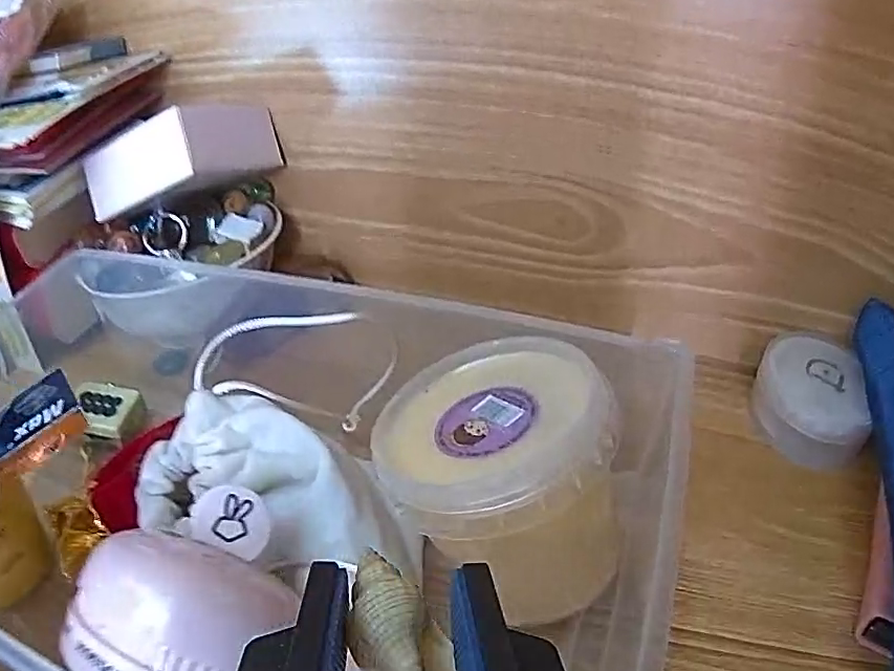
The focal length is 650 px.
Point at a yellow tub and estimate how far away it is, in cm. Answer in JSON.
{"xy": [498, 464], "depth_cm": 15.8}
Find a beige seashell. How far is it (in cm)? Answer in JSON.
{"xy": [393, 627], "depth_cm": 11.5}
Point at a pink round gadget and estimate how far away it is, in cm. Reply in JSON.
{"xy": [173, 622], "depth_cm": 12.7}
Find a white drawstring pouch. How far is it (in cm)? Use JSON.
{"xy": [278, 464], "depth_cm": 18.9}
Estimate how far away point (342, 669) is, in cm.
9.9
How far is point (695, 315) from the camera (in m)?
0.289
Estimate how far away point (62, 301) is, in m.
0.263
